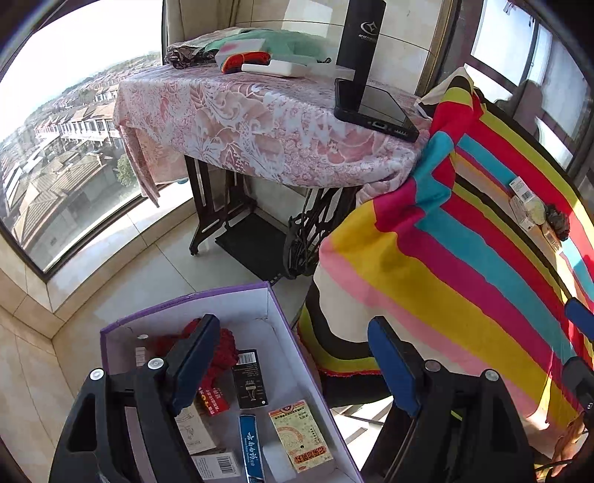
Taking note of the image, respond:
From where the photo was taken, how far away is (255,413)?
10.31 inches

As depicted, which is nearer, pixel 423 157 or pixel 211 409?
pixel 423 157

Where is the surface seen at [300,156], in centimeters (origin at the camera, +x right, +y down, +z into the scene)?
(0.7, -10.3, 22.2)

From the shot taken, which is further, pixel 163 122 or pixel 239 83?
pixel 163 122

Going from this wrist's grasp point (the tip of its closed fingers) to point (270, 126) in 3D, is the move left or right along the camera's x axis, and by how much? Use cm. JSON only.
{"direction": "left", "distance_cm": 2.4}

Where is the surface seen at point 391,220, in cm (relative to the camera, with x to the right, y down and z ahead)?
(8.3, -3.0, 17.9)

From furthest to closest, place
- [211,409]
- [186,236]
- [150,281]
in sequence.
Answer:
1. [186,236]
2. [150,281]
3. [211,409]

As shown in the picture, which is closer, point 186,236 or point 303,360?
point 303,360

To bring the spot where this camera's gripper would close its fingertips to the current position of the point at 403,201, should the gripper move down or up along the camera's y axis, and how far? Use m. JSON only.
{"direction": "up", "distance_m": 0.080}

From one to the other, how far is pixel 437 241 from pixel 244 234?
2.731 ft

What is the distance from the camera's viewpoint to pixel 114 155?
713mm

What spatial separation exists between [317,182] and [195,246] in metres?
0.80

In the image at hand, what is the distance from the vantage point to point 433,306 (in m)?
0.15

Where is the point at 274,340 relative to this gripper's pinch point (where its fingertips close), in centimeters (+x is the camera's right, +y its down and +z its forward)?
(-2.8, 9.4, 20.1)

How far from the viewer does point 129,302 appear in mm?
747

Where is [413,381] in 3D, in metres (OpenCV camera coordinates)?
(0.043, 0.045, 0.065)

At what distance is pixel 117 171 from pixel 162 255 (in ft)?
1.53

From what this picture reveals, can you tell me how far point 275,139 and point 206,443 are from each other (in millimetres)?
370

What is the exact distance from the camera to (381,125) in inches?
6.21

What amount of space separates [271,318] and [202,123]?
12.24 inches

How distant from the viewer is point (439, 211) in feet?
0.70

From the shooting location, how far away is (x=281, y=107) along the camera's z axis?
195 mm

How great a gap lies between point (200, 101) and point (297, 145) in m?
0.18

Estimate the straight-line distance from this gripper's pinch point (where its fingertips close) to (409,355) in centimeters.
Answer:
7.1

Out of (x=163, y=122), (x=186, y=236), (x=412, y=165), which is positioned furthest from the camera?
(x=186, y=236)

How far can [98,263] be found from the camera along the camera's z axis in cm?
71.5

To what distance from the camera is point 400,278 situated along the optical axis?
0.515ft
